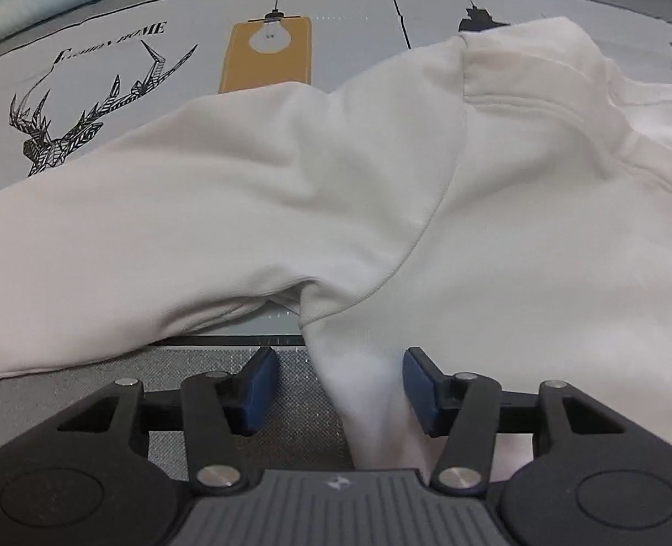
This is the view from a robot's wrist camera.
### Which of the surface at [282, 264] and the deer-print bed sheet at [104, 71] is at the greater distance from the camera?
the deer-print bed sheet at [104, 71]

### I want to know how far the deer-print bed sheet at [104, 71] is from the surface at [555, 242].
328 mm

### depth from camera for the surface at [378, 210]
193 mm

### i need the depth for the surface at [559, 100]
186 mm

### Which is farther from the spot the photo was taken from, the surface at [300, 17] or the surface at [555, 242]?
the surface at [300, 17]

### What is the distance between the camera and the surface at [51, 62]?
273 mm

### Find the real distance, not the image one, between the surface at [300, 17] and the surface at [51, 62].
238 mm

### Looking at this photo, what's the depth of the surface at [188, 323]?
175 mm

